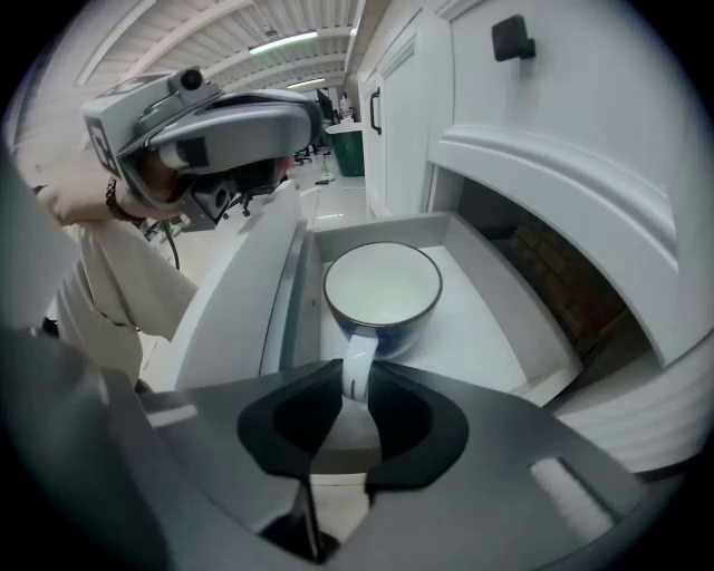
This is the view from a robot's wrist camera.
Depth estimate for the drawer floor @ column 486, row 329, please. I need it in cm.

15.1 cm

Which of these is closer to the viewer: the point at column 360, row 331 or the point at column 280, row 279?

the point at column 360, row 331

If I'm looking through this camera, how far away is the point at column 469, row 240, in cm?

18.8 cm

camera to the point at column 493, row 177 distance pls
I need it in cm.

9.6 cm

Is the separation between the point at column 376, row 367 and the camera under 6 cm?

no

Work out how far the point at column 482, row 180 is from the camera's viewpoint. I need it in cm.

10.8 cm

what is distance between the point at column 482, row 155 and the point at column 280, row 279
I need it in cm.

20.9 cm

